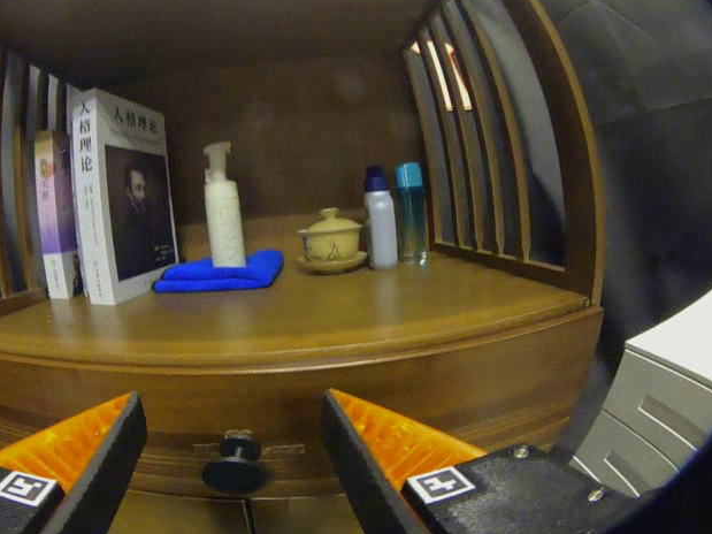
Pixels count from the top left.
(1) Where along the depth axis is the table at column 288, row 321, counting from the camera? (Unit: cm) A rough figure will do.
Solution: 29 cm
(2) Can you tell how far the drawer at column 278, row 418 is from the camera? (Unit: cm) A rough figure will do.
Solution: 22 cm
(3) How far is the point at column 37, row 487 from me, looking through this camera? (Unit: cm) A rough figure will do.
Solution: 5 cm
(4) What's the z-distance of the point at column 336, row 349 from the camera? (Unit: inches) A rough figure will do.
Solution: 9 in
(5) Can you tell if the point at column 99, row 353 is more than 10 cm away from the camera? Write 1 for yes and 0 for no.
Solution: 1
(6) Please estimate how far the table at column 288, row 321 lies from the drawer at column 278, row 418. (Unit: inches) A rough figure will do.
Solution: 4 in
